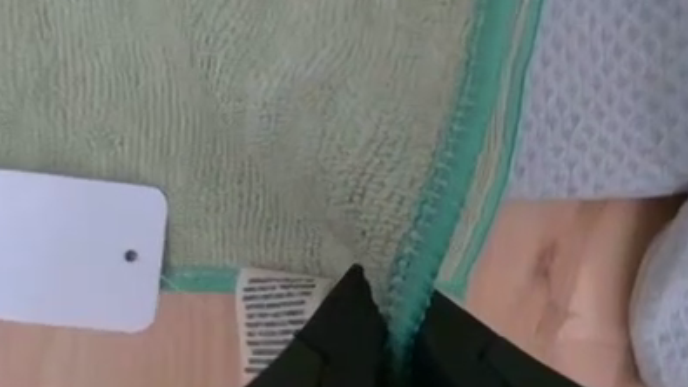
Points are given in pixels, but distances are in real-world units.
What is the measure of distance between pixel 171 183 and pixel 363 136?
0.055m

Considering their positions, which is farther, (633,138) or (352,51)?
(633,138)

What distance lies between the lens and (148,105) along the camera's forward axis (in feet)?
0.495

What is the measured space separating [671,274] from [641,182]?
0.115 feet

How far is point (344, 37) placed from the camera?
15.8cm

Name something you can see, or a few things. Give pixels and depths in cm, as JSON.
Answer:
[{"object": "white tag", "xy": [53, 246], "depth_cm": 15.4}]

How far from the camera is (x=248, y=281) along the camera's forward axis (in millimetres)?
169

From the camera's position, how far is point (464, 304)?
0.659ft

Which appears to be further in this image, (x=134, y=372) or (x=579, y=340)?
(x=579, y=340)

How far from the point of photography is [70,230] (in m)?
0.154

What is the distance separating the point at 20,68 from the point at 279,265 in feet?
0.289

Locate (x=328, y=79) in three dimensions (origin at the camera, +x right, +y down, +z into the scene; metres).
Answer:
(-0.005, -0.032, 0.158)

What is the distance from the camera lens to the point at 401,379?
0.085 m

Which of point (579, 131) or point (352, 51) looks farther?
point (579, 131)

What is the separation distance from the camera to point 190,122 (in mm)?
153

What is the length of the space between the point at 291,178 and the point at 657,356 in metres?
0.155

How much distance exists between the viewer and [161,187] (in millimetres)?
155

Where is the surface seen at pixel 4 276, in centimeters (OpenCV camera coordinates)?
(-9.4, 2.3, 15.3)
